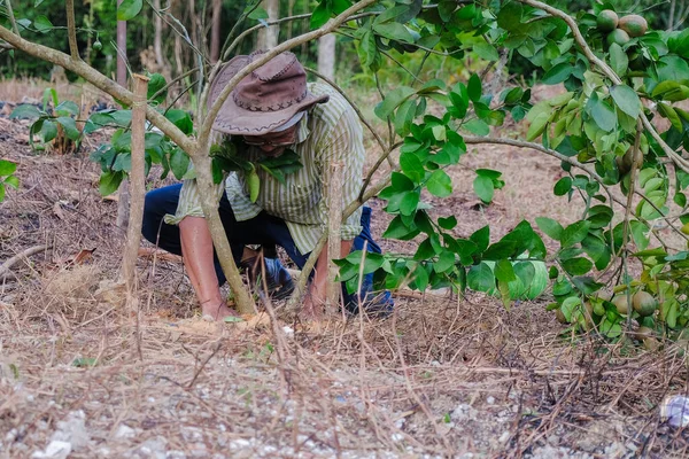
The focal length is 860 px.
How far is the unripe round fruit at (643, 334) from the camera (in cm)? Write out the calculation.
Edge pixels: (634, 333), (654, 333)
Real span: about 6.7 cm
Span in pixels = 654 - 634 = 20 px
Depth = focal length * real span / span in pixels = 860 * 6.7 / 20 = 288.1 cm
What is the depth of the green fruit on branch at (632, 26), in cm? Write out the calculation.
Edge pixels: (617, 25), (648, 25)
Real span: about 9.3 cm
Span in pixels = 648 - 617 = 31 px
Depth = focal length * real span / span in pixels = 860 * 9.3 / 31 = 258.0 cm
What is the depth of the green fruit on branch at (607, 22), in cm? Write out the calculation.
Edge pixels: (606, 9), (606, 32)
Real span: about 7.3 cm
Span in pixels = 32 - 9 = 23 px
Depth = focal length * real span / span in pixels = 860 * 7.3 / 23 = 273.0 cm
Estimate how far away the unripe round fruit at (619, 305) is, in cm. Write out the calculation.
Edge pixels: (622, 293), (622, 315)
Real span: about 7.3 cm
Span in pixels = 315 - 293 = 22 px
Depth = focal length * real span / span in pixels = 860 * 7.3 / 22 = 285.4 cm
